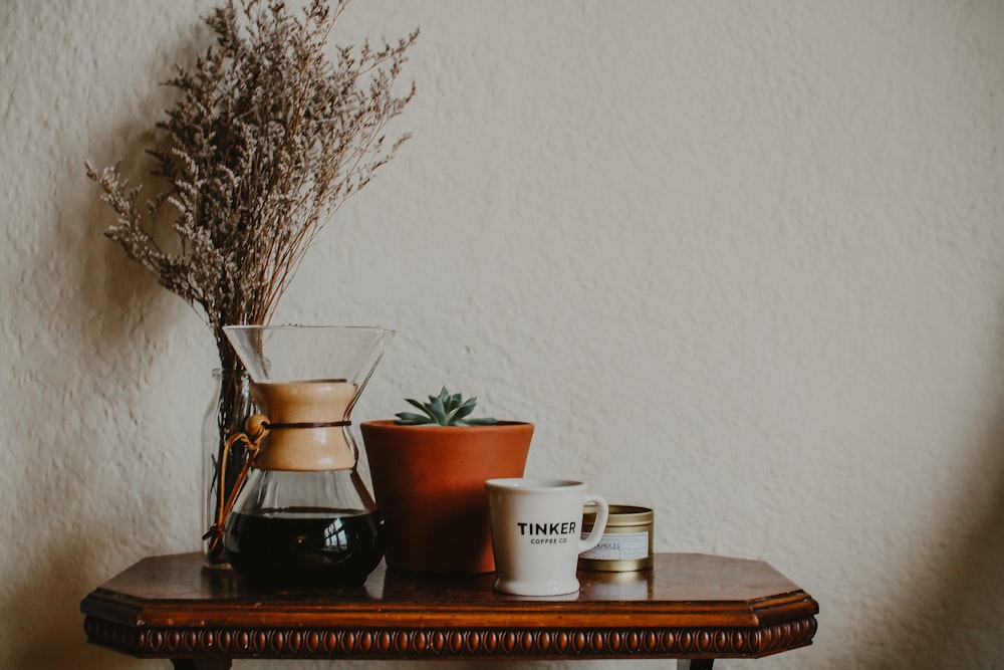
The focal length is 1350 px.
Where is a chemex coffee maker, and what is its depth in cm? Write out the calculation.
Pixel: (301, 460)
Endpoints: (297, 587), (307, 327)
Span in the image = √((307 − 297)² + (587 − 327)²) = 260 px
Actual span ≈ 21.2 cm
Distance from the camera = focal length × actual span / span in the image = 1350 × 21.2 / 260 = 110.1 cm
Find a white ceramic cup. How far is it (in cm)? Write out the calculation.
Pixel: (540, 533)
Endpoints: (527, 595), (551, 479)
Span in the image = √((551 − 527)² + (595 − 479)²) = 118 px
Actual span ≈ 9.4 cm
Distance from the camera = focal length × actual span / span in the image = 1350 × 9.4 / 118 = 107.5 cm
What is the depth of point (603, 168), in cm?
133.8
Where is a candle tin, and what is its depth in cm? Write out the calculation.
Pixel: (619, 540)
Endpoints: (580, 569), (654, 514)
Span in the image = √((654 − 580)² + (569 − 514)²) = 92 px
Actual span ≈ 7.9 cm
Distance from the camera = focal length × actual span / span in the image = 1350 × 7.9 / 92 = 115.9 cm
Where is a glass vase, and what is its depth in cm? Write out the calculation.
Pixel: (214, 447)
Endpoints: (208, 566), (232, 371)
Span in the image = √((232 − 208)² + (566 − 371)²) = 196 px
Actual span ≈ 17.5 cm
Distance from the camera = focal length × actual span / span in the image = 1350 × 17.5 / 196 = 120.5 cm
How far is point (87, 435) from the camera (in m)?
1.315
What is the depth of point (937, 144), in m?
1.334
